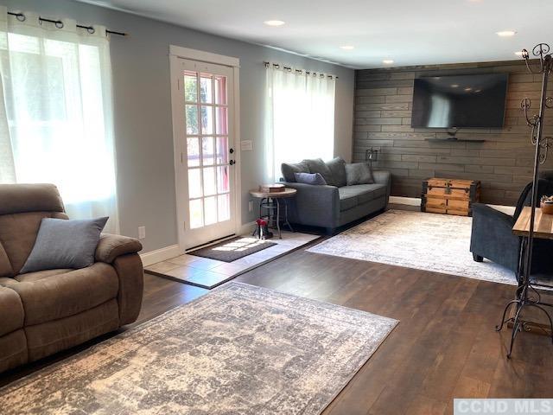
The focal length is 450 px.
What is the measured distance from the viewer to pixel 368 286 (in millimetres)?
3871

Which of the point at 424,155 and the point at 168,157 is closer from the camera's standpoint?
the point at 168,157

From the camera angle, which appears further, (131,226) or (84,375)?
(131,226)

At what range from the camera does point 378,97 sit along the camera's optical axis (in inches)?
311

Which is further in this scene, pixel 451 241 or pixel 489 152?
pixel 489 152

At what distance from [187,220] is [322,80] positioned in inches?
134

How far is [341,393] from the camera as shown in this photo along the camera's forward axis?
233 centimetres

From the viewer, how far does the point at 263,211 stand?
600cm

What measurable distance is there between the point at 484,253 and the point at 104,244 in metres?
3.55

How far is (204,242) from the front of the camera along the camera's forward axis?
511cm

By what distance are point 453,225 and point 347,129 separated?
264 cm

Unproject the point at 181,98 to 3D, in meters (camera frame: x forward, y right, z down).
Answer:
(4.54, -0.97, -1.11)

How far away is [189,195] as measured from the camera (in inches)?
190

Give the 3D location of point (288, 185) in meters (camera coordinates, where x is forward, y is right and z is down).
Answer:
(5.90, 0.15, -0.29)

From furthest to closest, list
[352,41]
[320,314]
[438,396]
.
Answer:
[352,41] > [320,314] > [438,396]

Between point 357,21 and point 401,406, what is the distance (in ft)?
11.1

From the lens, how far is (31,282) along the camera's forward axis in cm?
258

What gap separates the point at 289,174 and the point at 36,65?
3396 millimetres

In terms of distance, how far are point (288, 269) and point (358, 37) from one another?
270cm

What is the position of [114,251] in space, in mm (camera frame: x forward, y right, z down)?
(2844, -1030, 277)

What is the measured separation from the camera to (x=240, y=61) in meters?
5.29

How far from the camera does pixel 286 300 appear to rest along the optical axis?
3.51 metres

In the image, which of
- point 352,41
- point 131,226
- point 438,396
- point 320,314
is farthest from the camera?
point 352,41
